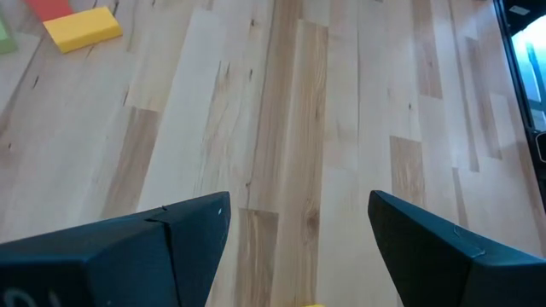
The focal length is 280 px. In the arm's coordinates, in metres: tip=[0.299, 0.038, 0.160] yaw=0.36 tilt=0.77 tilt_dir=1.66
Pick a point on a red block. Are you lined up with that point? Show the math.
Red block: pixel (46, 13)
Going straight down, the gripper lands at: (244, 242)
Offset right in the picture ≈ -0.209 m
Offset up in the picture ≈ 0.213 m
Picture right, in the arm's axes = (cos(yaw), sin(yaw)) = (cos(0.36), sin(0.36)) = (0.936, 0.352)
Picture up, in the arm's axes = (-sin(yaw), cos(yaw)) = (-0.352, 0.936)
Move = offset right × picture right + offset up × picture up = -0.209 × (0.936, 0.352) + 0.213 × (-0.352, 0.936) = (-0.271, 0.126) m
Target = tip + move = (0.299, 0.038) + (-0.271, 0.126) = (0.028, 0.164) m
Distance to move = √((-0.271)² + 0.126²) = 0.299 m
Lined up (within 0.02 m)? 0.299 ≥ 0.02, so no
